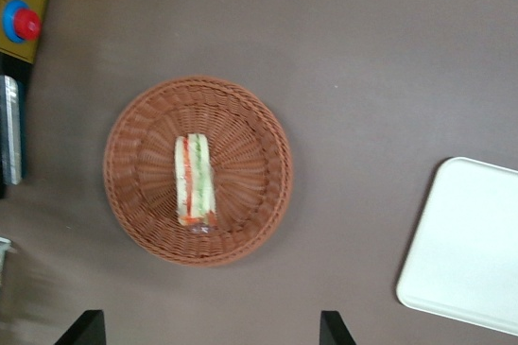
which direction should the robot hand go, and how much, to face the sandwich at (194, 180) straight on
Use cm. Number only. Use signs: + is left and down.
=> 5.6, -1.8
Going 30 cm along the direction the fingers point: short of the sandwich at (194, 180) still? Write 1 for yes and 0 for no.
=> 1
